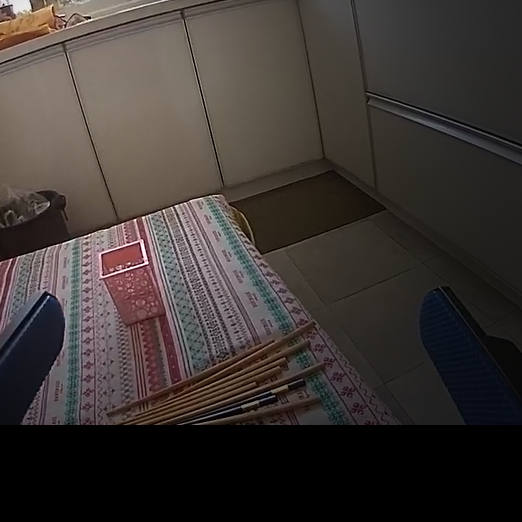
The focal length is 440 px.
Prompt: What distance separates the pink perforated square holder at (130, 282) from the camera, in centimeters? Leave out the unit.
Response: 62.8

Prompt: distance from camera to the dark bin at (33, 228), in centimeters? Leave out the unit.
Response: 118.0

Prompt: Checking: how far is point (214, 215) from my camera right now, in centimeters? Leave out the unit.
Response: 91.2

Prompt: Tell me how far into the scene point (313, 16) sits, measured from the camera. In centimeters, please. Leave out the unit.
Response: 134.5

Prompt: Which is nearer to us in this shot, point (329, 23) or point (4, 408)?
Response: point (4, 408)

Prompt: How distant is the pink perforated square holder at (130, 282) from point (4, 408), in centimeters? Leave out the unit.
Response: 57.4

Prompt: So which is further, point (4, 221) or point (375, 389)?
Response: point (4, 221)

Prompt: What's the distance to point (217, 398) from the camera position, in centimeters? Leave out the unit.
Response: 49.9

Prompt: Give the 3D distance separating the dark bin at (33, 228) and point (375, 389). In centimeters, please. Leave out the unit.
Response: 101.0

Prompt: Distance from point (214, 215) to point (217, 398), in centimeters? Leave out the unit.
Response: 46.9

